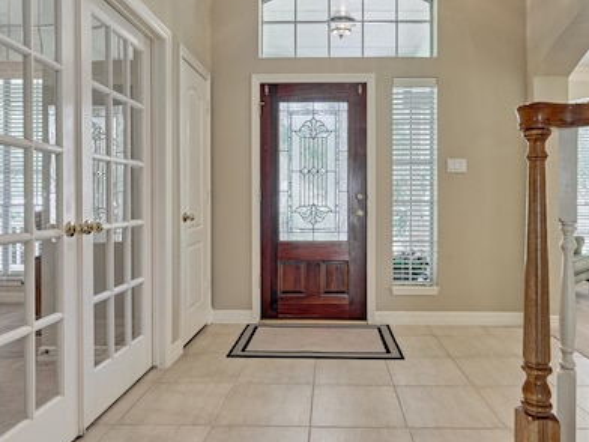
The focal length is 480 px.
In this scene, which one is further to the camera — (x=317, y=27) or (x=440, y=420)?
(x=317, y=27)

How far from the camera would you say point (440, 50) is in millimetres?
3810

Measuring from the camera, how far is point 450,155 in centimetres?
384

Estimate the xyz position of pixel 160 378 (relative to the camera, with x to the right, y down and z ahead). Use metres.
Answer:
(-0.74, 0.87, 2.78)

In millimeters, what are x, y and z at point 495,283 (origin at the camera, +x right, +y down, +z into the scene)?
(1650, 509, 3873)

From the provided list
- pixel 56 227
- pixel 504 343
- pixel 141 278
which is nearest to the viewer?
pixel 56 227

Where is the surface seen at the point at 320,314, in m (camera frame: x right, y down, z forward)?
(0.23, 0.78, 4.07)

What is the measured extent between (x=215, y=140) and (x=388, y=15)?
5.89 feet

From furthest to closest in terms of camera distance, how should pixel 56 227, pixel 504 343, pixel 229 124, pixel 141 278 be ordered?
pixel 229 124 > pixel 504 343 > pixel 141 278 > pixel 56 227

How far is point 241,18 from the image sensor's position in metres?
3.91

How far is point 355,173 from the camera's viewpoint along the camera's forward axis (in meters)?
3.96

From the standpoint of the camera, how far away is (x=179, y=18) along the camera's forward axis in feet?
10.3

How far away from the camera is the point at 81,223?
2087mm

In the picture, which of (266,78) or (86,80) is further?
(266,78)

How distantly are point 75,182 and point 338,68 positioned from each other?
2465 mm

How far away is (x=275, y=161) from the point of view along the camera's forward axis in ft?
13.2

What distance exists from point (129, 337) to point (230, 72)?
7.46ft

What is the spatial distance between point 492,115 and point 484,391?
226cm

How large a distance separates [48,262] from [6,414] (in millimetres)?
535

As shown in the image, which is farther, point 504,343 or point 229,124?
point 229,124

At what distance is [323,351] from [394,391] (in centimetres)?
78

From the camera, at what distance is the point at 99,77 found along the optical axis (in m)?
2.28

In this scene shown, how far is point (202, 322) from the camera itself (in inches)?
148
